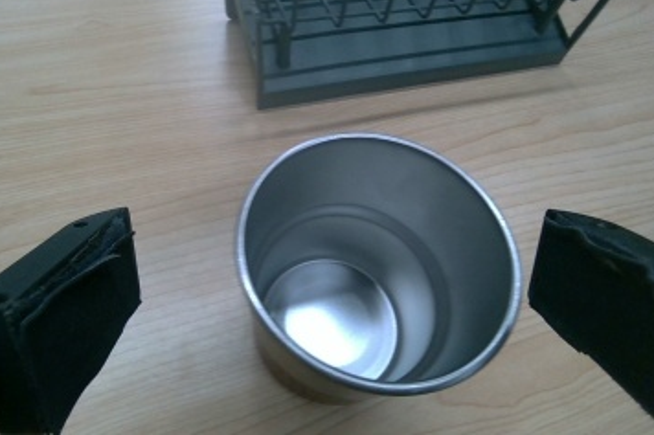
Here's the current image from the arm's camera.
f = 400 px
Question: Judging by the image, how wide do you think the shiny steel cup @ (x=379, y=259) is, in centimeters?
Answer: roughly 7.6 centimeters

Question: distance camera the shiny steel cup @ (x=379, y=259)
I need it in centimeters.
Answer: roughly 17.5 centimeters

